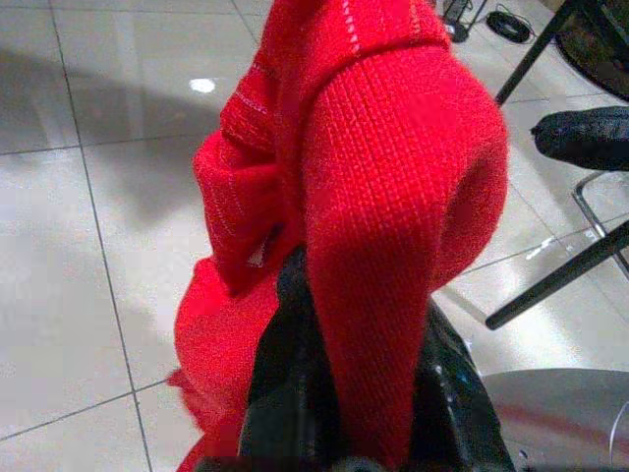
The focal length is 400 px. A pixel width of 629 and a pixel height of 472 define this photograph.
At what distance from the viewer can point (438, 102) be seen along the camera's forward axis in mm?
54

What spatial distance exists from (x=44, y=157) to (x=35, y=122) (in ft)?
0.32

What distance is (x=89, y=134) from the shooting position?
857 millimetres

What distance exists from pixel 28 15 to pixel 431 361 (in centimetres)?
129.9

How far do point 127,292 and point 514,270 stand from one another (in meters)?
0.92

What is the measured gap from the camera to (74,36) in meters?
0.98

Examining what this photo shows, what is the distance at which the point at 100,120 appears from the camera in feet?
2.89

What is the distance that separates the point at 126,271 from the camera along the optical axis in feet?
2.40

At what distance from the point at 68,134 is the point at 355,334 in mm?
982

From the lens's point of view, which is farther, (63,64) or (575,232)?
(575,232)

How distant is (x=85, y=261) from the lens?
28.34 inches

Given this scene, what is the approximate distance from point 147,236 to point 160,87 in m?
0.43

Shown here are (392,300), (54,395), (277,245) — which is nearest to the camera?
(392,300)

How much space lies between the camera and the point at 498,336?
0.90 meters

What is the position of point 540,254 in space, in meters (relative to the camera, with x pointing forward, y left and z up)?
(1.104, -0.615, -0.045)

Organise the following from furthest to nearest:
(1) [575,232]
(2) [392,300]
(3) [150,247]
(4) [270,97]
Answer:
(1) [575,232] → (3) [150,247] → (4) [270,97] → (2) [392,300]

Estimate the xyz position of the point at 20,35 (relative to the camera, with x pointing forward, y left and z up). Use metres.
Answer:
(0.933, 0.705, 0.478)

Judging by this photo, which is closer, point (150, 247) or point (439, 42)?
point (439, 42)

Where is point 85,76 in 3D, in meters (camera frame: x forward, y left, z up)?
(0.929, 0.551, 0.382)

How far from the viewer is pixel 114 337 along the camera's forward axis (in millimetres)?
665

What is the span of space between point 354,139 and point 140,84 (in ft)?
3.54

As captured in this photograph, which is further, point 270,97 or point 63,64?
point 63,64

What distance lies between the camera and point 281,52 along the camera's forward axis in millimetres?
71
